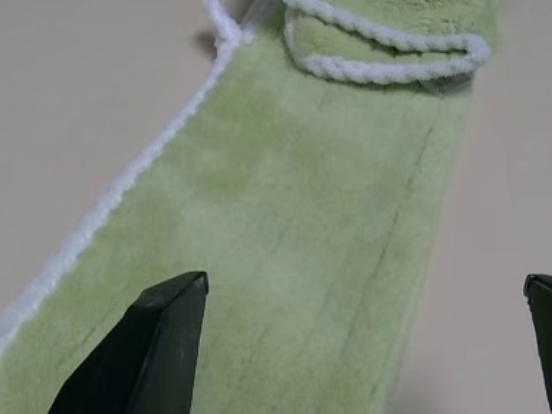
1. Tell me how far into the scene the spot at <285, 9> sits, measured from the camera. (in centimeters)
about 31.0 centimeters
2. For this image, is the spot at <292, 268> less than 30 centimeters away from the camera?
yes
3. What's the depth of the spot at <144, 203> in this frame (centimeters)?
about 24.0 centimeters
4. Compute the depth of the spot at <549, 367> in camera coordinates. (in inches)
about 4.1 inches
